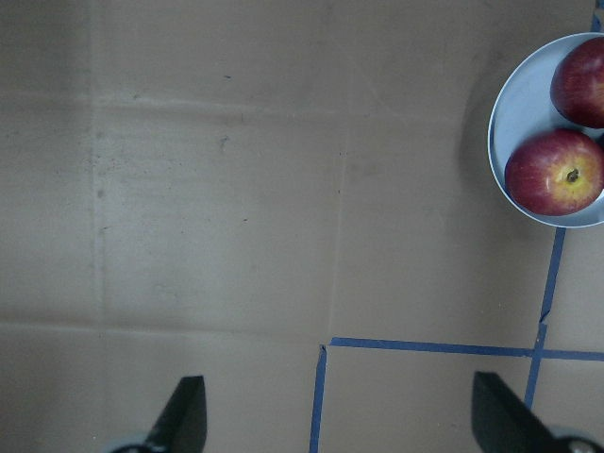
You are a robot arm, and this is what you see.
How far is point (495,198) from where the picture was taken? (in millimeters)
450 millimeters
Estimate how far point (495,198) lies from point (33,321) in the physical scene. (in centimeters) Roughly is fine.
51 centimeters
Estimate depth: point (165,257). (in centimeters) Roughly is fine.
46 centimeters
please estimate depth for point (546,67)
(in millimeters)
415 millimeters
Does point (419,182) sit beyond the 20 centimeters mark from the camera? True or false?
true
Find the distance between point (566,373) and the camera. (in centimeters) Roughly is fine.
49 centimeters
